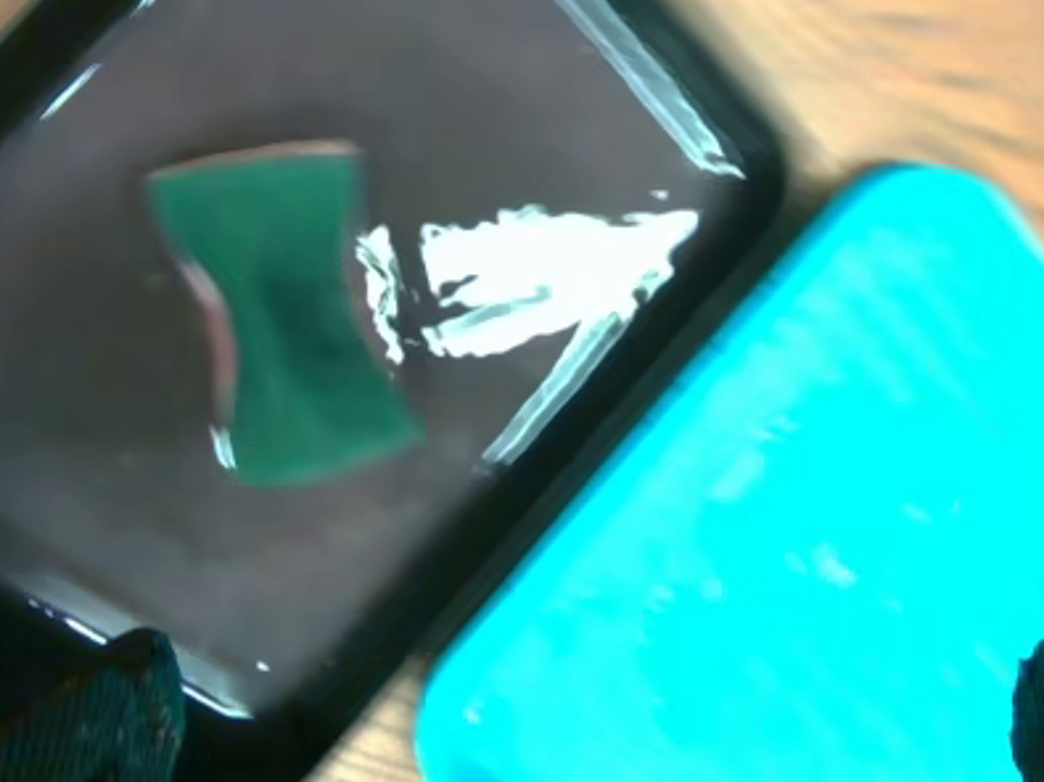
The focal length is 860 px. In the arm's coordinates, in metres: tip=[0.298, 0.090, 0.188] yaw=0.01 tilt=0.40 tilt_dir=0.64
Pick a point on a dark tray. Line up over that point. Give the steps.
Dark tray: at (3, 516)
Going straight down, the gripper lands at: (395, 346)
Error right in the image ≈ -0.115 m
Error up in the image ≈ -0.045 m
Image right, in the arm's axes = (cos(yaw), sin(yaw)) = (cos(0.01), sin(0.01)) = (1.000, 0.010)
Image up, in the arm's axes = (-sin(yaw), cos(yaw)) = (-0.010, 1.000)
Move = error right × image right + error up × image up = -0.115 × (1.000, 0.010) + (-0.045) × (-0.010, 1.000) = (-0.115, -0.046) m
New position = tip + move = (0.298, 0.090) + (-0.115, -0.046) = (0.183, 0.044) m
Length of the move = √((-0.115)² + (-0.046)²) = 0.124 m
Lined up already (within 0.02 m)? 0.124 ≥ 0.02, so no
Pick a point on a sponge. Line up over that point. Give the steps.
Sponge: at (257, 207)
Going straight down, the gripper lands at: (395, 346)
Error right in the image ≈ -0.038 m
Error up in the image ≈ 0.045 m
Image right, in the arm's axes = (cos(yaw), sin(yaw)) = (cos(0.01), sin(0.01)) = (1.000, 0.010)
Image up, in the arm's axes = (-sin(yaw), cos(yaw)) = (-0.010, 1.000)
Move = error right × image right + error up × image up = -0.038 × (1.000, 0.010) + 0.045 × (-0.010, 1.000) = (-0.038, 0.045) m
New position = tip + move = (0.298, 0.090) + (-0.038, 0.045) = (0.260, 0.135) m
Length of the move = √((-0.038)² + 0.045²) = 0.059 m
Lined up already (within 0.02 m)? 0.059 ≥ 0.02, so no
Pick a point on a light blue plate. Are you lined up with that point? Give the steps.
Light blue plate: at (897, 500)
Going straight down, the gripper lands at: (395, 346)
Error right in the image ≈ 0.199 m
Error up in the image ≈ -0.076 m
Image right, in the arm's axes = (cos(yaw), sin(yaw)) = (cos(0.01), sin(0.01)) = (1.000, 0.010)
Image up, in the arm's axes = (-sin(yaw), cos(yaw)) = (-0.010, 1.000)
Move = error right × image right + error up × image up = 0.199 × (1.000, 0.010) + (-0.076) × (-0.010, 1.000) = (0.200, -0.074) m
New position = tip + move = (0.298, 0.090) + (0.200, -0.074) = (0.498, 0.016) m
Length of the move = √(0.200² + (-0.074)²) = 0.213 m
Lined up (within 0.02 m)? 0.213 ≥ 0.02, so no
